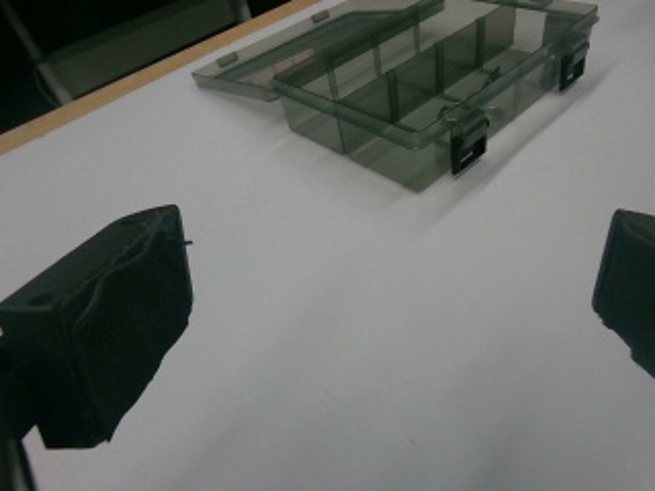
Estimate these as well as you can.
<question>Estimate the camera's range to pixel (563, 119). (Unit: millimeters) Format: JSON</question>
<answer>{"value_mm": 280}</answer>
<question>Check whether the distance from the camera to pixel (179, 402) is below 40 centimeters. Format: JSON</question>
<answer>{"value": true}</answer>
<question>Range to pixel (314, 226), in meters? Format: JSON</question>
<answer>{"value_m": 0.251}</answer>
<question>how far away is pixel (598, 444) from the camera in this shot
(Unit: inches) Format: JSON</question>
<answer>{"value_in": 5.6}</answer>
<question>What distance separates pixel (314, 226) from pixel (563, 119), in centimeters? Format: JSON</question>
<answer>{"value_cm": 18.0}</answer>
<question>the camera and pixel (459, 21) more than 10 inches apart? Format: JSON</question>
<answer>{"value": true}</answer>
